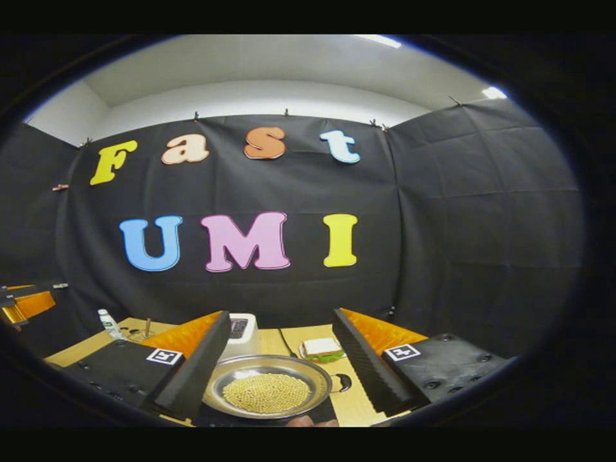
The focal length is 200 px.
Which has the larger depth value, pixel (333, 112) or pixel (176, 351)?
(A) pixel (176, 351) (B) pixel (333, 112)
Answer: (B) pixel (333, 112)
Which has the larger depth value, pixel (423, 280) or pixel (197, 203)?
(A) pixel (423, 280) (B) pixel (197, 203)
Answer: (A) pixel (423, 280)
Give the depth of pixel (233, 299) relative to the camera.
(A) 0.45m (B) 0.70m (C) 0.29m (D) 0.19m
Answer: (B) 0.70m
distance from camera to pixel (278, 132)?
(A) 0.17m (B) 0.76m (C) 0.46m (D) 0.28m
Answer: (B) 0.76m
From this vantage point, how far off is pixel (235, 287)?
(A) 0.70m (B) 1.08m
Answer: (A) 0.70m
